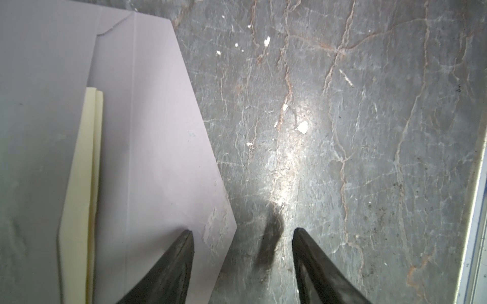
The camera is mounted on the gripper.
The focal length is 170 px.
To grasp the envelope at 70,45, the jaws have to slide left.
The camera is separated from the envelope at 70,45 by 0.087 metres.
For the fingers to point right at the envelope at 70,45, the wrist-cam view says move up.
